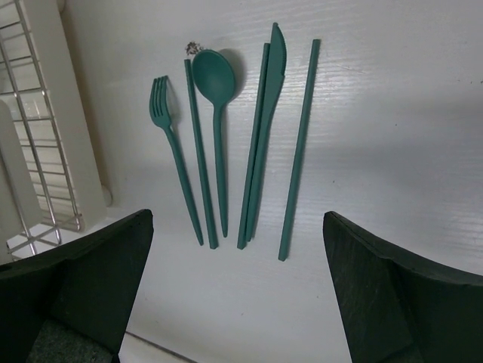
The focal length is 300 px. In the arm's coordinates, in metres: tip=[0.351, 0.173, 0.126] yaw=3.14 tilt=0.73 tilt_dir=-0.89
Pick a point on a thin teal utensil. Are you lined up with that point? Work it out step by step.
Thin teal utensil: at (315, 44)
Where the gripper would land if lowered vertically: (309, 165)
Offset right in the image ≈ 0.001 m
Offset up in the image ≈ 0.089 m
Image right, in the arm's axes = (cos(yaw), sin(yaw)) = (cos(3.14), sin(3.14)) = (-1.000, 0.002)
Image up, in the arm's axes = (-sin(yaw), cos(yaw)) = (-0.002, -1.000)
Move = offset right · image right + offset up · image up = 0.001 · (-1.000, 0.002) + 0.089 · (-0.002, -1.000) = (-0.001, -0.089) m
Target = tip + move = (0.351, 0.173) + (-0.001, -0.089) = (0.350, 0.084) m
Distance to move = √((-0.001)² + (-0.089)²) = 0.089 m
Lined up (within 0.02 m)? 0.089 ≥ 0.02, so no
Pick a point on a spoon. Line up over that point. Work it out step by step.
Spoon: at (213, 75)
Where the gripper would land if lowered vertically: (309, 165)
Offset right in the image ≈ -0.079 m
Offset up in the image ≈ 0.069 m
Image right, in the arm's axes = (cos(yaw), sin(yaw)) = (cos(3.14), sin(3.14)) = (-1.000, 0.002)
Image up, in the arm's axes = (-sin(yaw), cos(yaw)) = (-0.002, -1.000)
Move = offset right · image right + offset up · image up = -0.079 · (-1.000, 0.002) + 0.069 · (-0.002, -1.000) = (0.079, -0.069) m
Target = tip + move = (0.351, 0.173) + (0.079, -0.069) = (0.430, 0.104) m
Distance to move = √(0.079² + (-0.069)²) = 0.105 m
Already lined up (within 0.02 m)? 0.105 ≥ 0.02, so no
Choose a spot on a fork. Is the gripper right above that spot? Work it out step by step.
Fork: at (158, 105)
Where the gripper would land if lowered vertically: (309, 165)
Offset right in the image ≈ -0.144 m
Offset up in the image ≈ 0.043 m
Image right, in the arm's axes = (cos(yaw), sin(yaw)) = (cos(3.14), sin(3.14)) = (-1.000, 0.002)
Image up, in the arm's axes = (-sin(yaw), cos(yaw)) = (-0.002, -1.000)
Move = offset right · image right + offset up · image up = -0.144 · (-1.000, 0.002) + 0.043 · (-0.002, -1.000) = (0.144, -0.043) m
Target = tip + move = (0.351, 0.173) + (0.144, -0.043) = (0.495, 0.130) m
Distance to move = √(0.144² + (-0.043)²) = 0.150 m
Lined up (within 0.02 m)? 0.150 ≥ 0.02, so no
